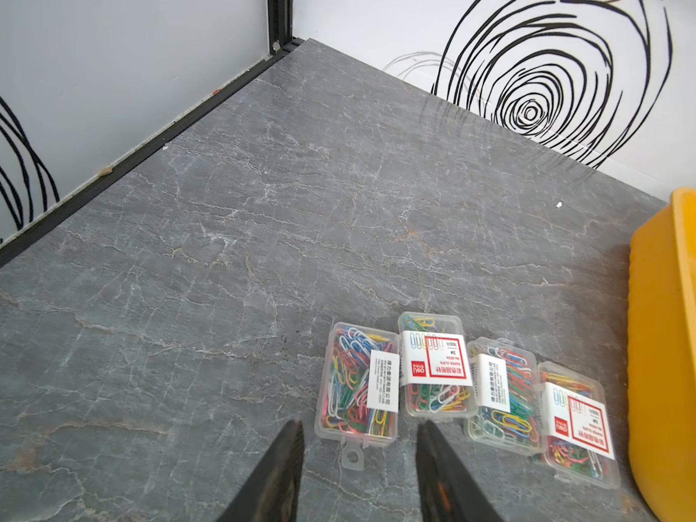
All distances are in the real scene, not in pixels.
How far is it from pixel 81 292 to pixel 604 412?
390 mm

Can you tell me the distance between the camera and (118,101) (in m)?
0.32

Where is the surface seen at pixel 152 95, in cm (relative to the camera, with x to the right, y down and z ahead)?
(-22.6, -17.9, 35.1)

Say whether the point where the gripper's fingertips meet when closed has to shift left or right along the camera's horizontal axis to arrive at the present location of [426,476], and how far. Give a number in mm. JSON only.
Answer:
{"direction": "right", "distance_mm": 18}

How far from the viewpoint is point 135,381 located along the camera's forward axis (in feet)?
0.63

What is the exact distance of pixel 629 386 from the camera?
0.25 meters

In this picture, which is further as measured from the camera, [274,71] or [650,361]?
[274,71]

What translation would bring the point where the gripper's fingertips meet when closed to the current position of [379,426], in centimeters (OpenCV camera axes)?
(1.6, 4.6, 8.7)

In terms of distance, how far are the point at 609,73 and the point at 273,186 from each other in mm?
495

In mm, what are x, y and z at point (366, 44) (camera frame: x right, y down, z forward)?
(33, -341, 494)

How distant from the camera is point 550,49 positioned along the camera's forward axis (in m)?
0.41

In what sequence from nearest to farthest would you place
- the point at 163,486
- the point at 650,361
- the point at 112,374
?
the point at 163,486, the point at 112,374, the point at 650,361

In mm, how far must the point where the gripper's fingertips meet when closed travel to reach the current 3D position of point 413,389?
113

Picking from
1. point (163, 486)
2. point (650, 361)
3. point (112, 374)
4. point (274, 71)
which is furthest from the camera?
point (274, 71)

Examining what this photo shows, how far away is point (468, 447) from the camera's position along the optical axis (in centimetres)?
20.4

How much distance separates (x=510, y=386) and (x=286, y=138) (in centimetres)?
32.0

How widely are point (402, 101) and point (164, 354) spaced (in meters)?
0.42

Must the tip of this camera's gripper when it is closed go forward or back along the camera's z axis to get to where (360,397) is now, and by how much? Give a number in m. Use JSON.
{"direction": "forward", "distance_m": 0.093}

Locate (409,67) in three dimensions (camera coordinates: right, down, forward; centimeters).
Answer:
(10.5, -30.6, 49.2)

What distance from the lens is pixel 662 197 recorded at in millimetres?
467

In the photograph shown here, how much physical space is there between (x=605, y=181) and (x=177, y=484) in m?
0.61

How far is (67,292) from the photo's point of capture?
0.21 meters

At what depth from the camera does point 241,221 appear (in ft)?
0.89

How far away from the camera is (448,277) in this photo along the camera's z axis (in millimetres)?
281

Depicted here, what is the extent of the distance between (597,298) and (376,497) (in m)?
0.30

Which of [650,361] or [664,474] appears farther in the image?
[650,361]
